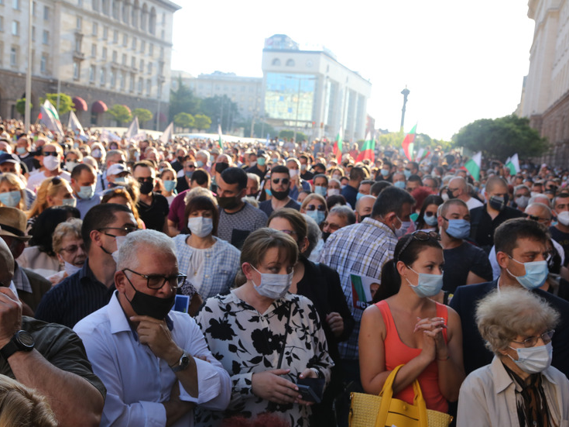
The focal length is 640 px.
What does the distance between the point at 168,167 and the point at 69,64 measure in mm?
64297

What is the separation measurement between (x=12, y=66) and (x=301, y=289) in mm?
65569

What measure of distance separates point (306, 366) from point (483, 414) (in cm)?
95

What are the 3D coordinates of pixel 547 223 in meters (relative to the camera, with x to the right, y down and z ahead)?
(2.82, 0.11, 6.85)

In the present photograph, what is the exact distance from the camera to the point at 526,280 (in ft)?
13.9

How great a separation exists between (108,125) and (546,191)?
6749 centimetres

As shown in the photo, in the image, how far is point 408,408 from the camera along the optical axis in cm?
343

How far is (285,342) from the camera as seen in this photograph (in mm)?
3508

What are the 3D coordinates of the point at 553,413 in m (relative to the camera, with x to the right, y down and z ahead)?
(1.30, 0.96, 3.09)

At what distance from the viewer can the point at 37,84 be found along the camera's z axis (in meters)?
65.2

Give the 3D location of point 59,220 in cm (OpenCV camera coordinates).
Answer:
(-178, 6, 503)

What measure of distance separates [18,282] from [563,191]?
21.8 ft

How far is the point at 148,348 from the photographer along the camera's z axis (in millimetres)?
2882

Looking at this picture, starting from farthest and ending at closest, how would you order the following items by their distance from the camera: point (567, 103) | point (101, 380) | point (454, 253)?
point (567, 103) > point (454, 253) > point (101, 380)

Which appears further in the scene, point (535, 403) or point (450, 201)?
point (450, 201)

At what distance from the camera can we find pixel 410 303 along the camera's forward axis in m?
3.79

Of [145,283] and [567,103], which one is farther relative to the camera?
[567,103]

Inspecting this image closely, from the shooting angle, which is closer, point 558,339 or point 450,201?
point 558,339

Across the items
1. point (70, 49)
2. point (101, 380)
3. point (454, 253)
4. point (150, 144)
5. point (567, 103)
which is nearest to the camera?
point (101, 380)

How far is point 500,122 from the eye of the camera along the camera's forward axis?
40.1m

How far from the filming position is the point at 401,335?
366cm

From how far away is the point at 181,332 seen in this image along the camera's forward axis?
3.06 metres

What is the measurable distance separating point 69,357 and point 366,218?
3.54 metres
